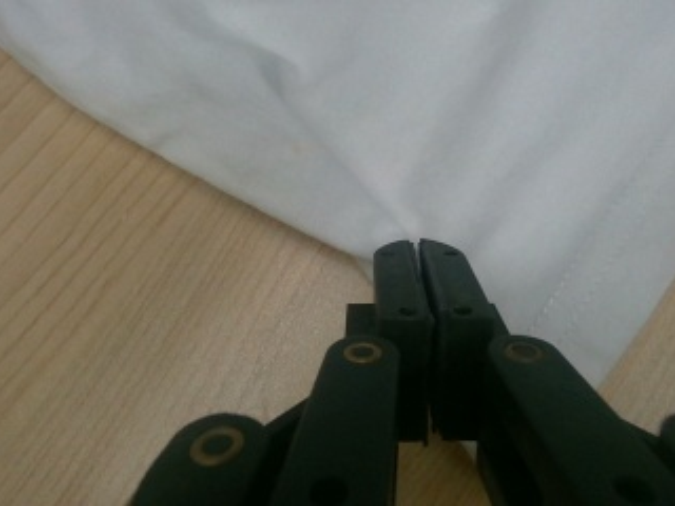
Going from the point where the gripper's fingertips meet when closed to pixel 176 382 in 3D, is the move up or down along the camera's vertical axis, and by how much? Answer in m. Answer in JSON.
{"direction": "down", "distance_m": 0.025}

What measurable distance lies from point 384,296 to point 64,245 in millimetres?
96

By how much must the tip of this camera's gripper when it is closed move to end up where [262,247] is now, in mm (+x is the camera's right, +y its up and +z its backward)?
(-37, 9, -9)

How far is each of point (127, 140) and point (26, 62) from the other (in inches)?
1.73

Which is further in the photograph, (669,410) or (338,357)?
(669,410)

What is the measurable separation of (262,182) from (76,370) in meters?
0.07

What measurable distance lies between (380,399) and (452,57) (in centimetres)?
9.0

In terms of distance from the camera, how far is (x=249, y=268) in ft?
0.40

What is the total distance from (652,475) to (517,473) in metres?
0.02

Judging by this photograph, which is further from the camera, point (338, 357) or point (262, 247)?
point (262, 247)

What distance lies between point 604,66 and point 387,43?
6.2 cm

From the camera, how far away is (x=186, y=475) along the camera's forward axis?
53 mm

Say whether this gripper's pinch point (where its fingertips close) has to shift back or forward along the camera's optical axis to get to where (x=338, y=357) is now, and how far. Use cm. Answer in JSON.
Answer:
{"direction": "back", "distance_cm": 4.1}

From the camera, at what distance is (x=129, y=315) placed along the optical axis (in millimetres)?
122

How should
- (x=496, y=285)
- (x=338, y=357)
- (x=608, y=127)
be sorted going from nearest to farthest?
(x=338, y=357)
(x=496, y=285)
(x=608, y=127)

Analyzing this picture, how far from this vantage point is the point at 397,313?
76 millimetres

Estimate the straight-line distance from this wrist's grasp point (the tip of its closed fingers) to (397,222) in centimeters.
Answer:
1.7

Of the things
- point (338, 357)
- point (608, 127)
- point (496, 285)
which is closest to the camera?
point (338, 357)

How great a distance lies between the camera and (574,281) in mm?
96

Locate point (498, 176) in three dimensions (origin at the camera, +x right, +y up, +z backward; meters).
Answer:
(0.037, 0.018, -0.103)

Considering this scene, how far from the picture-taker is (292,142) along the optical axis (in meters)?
0.11

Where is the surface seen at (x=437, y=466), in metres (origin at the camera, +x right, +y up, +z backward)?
(0.023, -0.049, -0.104)

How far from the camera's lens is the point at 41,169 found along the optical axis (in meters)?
0.14

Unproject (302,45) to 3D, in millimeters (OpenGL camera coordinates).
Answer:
(-9, 54, -120)

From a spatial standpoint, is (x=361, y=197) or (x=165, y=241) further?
(x=165, y=241)

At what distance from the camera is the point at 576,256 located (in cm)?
9.6

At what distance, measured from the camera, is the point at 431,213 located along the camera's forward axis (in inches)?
4.07
